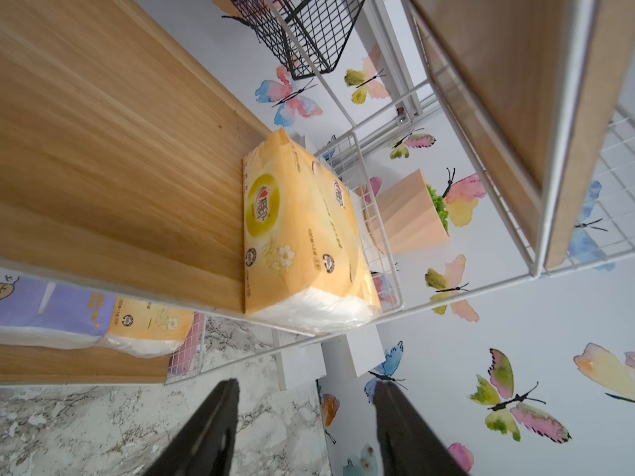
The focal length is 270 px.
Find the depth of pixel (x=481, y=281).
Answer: 53.0 cm
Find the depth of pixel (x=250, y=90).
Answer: 52.9 cm
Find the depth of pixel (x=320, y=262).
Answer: 14.9 cm
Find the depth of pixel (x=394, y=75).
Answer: 53.5 cm
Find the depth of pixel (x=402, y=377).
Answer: 56.7 cm
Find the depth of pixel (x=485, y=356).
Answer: 50.1 cm
